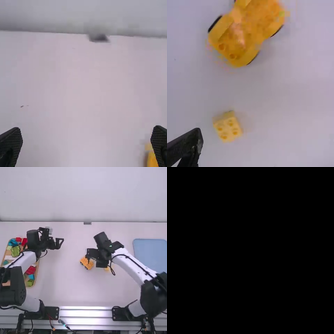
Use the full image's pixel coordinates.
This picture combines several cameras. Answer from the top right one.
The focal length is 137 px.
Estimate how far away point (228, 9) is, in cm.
16.9
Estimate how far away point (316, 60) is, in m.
0.231
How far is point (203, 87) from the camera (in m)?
0.189
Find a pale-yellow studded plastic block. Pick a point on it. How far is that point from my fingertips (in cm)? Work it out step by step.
Where the fingertips would meet: at (269, 135), depth ≈ 9.5 cm
Pale-yellow studded plastic block: at (227, 127), depth ≈ 19.8 cm
Ahead = object depth − fingertip depth = 19.8 − 9.5 = 10.3 cm
Right of the fingertips ≈ -6.0 cm
Down from the fingertips ≈ 2.7 cm
Total distance = √(ahead² + right² + down²) = √(10.3² + (-6.0)² + 2.7²) = 12.2 cm
